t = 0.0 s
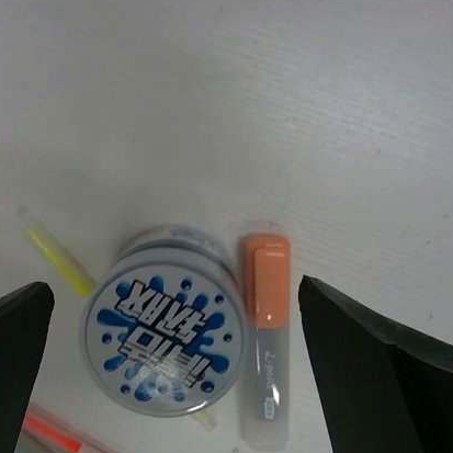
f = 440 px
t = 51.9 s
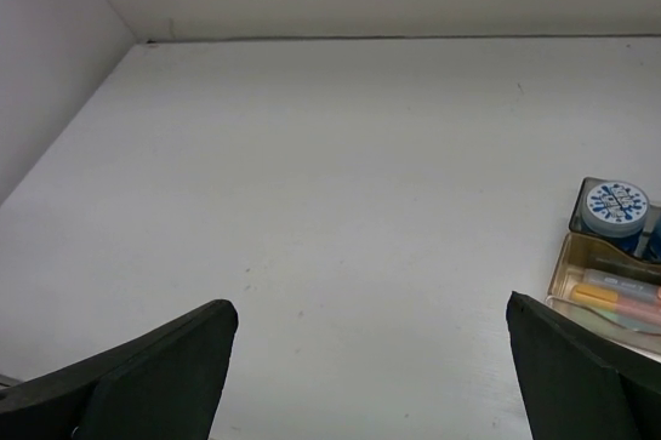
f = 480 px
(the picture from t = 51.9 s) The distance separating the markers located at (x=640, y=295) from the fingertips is 0.44 meters.
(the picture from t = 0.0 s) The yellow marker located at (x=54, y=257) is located 0.10 meters from the end effector's fingertips.
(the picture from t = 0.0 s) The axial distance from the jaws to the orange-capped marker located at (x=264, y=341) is 0.02 meters.
